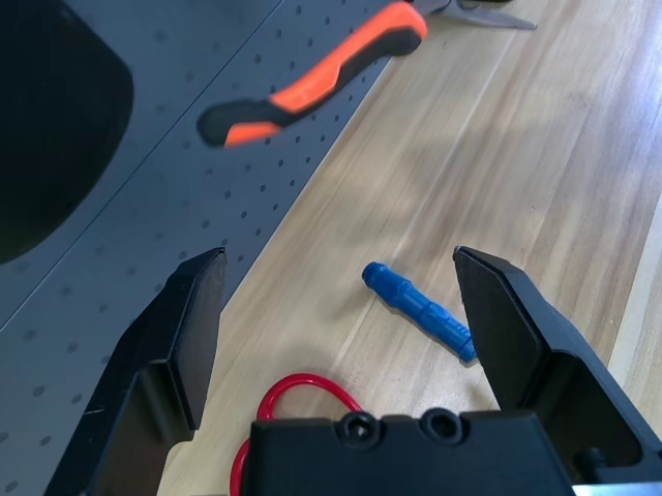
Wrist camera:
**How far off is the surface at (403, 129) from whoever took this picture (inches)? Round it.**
It's roughly 13 inches from the lens.

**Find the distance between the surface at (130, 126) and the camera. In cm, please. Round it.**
Estimated at 19 centimeters.

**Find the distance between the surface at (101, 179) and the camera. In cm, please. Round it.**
It's about 19 centimeters away.

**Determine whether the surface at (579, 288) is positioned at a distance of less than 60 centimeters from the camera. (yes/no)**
yes

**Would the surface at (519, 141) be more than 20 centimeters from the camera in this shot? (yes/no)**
yes

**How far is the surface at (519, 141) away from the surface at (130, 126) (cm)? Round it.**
They're about 27 centimeters apart.

